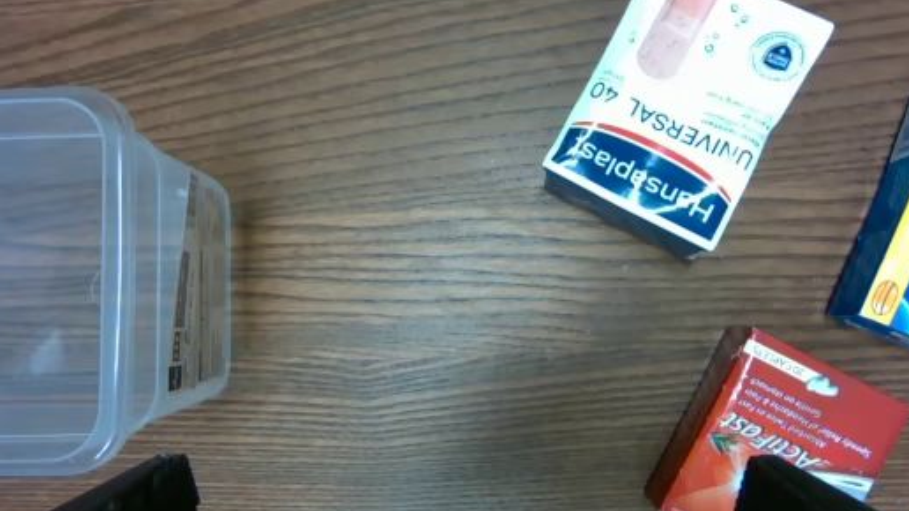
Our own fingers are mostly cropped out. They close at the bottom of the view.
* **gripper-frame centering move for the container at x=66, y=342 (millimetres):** 207 to the left; 83 down
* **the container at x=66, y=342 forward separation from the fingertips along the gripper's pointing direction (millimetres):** 183
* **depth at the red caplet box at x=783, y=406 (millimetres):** 230
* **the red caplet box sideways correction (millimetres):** 131 to the right
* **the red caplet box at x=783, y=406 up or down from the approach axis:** down
